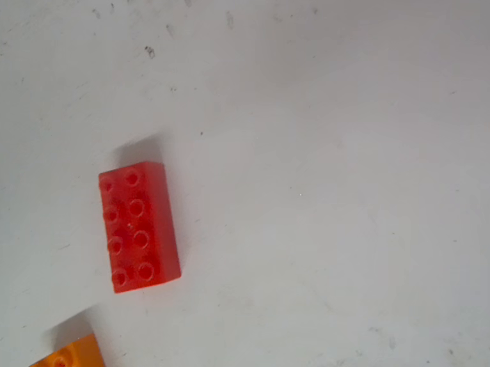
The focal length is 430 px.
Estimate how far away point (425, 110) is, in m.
0.230
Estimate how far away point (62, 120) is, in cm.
28.0
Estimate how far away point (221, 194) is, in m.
0.251
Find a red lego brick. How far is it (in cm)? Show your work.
Location: (141, 244)
Endpoints: (106, 231), (172, 221)
Size in the image = √((172 − 106)² + (231 − 221)²) = 67 px
Physical size ≈ 3.7 cm
Distance = focal length × physical size ÷ size in the image = 430 × 3.7 ÷ 67 = 23.7 cm
